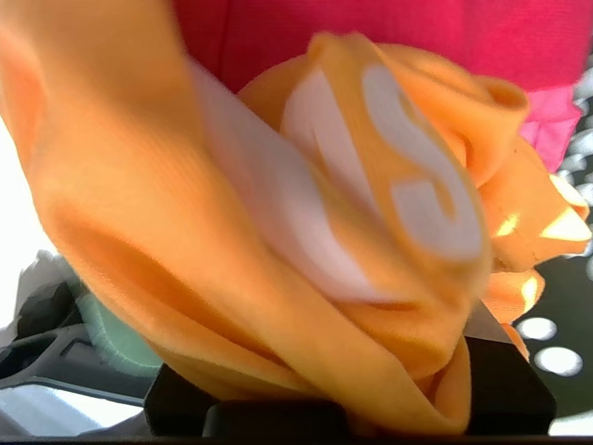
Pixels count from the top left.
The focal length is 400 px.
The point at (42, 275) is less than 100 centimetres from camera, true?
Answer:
yes
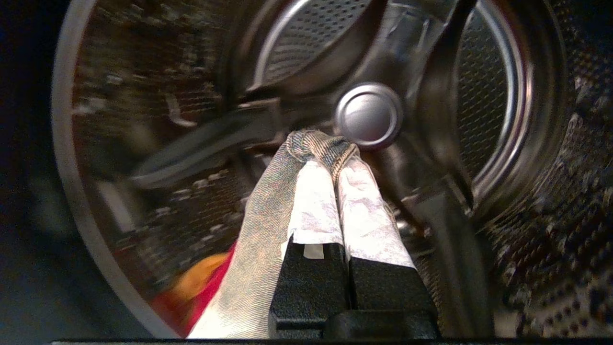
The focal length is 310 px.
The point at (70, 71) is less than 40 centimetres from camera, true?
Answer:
yes
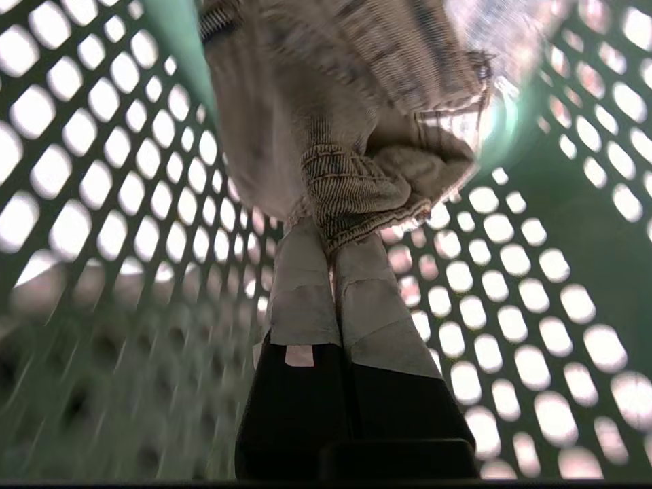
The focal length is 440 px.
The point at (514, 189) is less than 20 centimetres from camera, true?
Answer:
no
